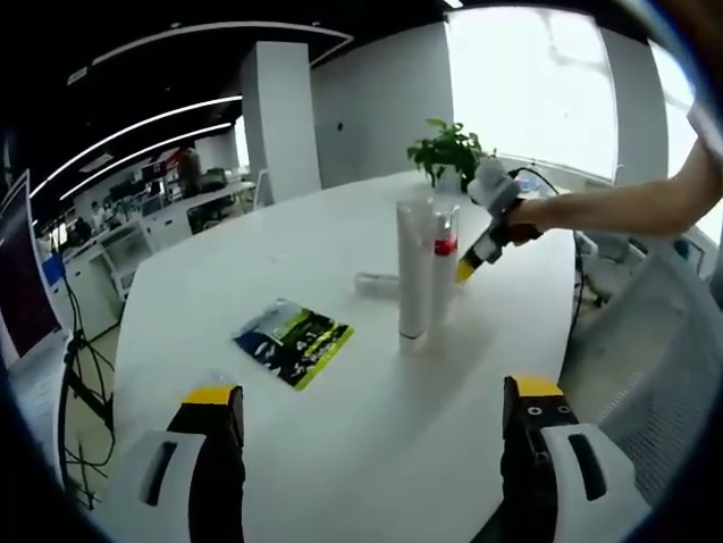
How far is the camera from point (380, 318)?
0.347 metres

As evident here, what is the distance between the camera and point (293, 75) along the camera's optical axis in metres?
2.191

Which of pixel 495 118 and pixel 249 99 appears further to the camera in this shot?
pixel 249 99

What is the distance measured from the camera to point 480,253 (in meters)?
0.318

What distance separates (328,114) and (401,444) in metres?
3.905

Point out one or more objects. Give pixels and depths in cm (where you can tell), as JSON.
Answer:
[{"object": "red band", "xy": [445, 244]}, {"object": "white counter", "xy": [373, 340], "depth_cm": 31.1}, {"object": "small clear bottle", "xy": [378, 283]}, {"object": "potted plant", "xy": [450, 151], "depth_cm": 92.1}, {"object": "tall white tube", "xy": [414, 269], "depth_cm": 21.9}, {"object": "green-and-black sachet", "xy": [294, 341], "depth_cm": 31.5}]

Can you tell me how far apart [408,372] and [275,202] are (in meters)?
2.870

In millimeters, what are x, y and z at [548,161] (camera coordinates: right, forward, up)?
(1769, 1597, 1048)

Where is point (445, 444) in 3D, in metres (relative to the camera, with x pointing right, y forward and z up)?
(0.079, 0.176, -0.165)

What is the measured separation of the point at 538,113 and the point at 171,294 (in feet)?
9.146

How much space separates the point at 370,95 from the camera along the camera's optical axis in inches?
99.82

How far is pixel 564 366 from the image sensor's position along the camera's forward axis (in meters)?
0.215

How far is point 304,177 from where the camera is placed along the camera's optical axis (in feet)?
9.536

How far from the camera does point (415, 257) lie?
0.213 m

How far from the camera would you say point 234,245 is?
665mm

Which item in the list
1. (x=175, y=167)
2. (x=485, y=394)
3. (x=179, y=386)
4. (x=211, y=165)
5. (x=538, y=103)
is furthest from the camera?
(x=211, y=165)

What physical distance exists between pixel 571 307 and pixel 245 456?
20.45 inches

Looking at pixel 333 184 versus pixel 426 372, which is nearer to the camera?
pixel 426 372
